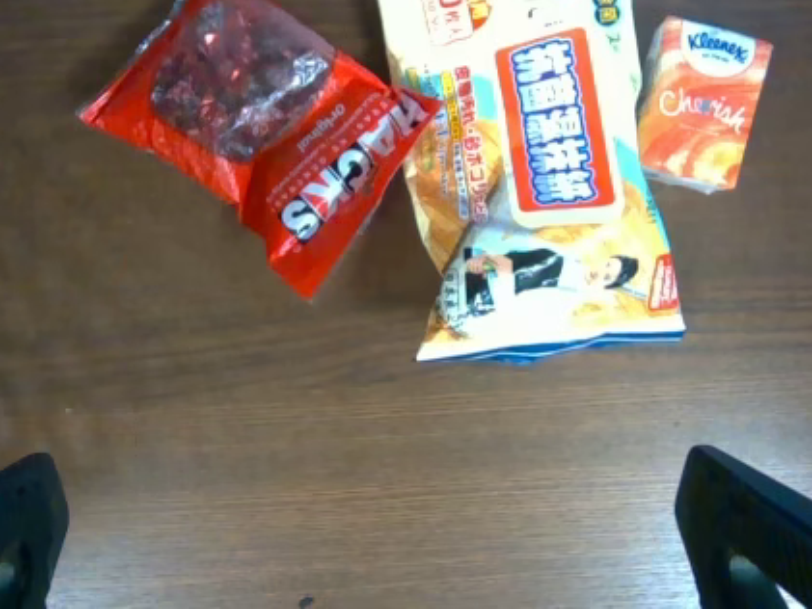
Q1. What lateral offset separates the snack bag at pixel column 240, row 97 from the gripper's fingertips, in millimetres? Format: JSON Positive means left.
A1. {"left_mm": 64}

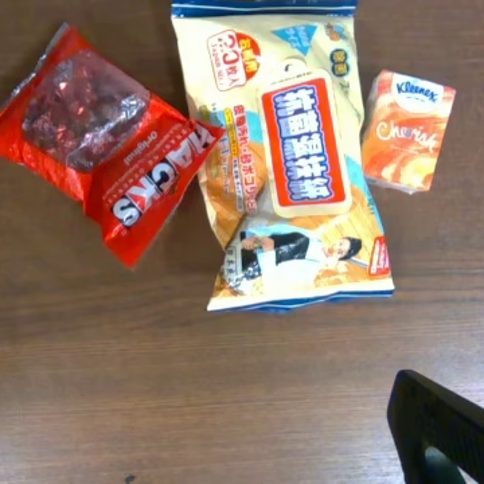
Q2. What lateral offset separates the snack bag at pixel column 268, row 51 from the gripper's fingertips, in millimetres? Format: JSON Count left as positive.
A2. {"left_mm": -62}

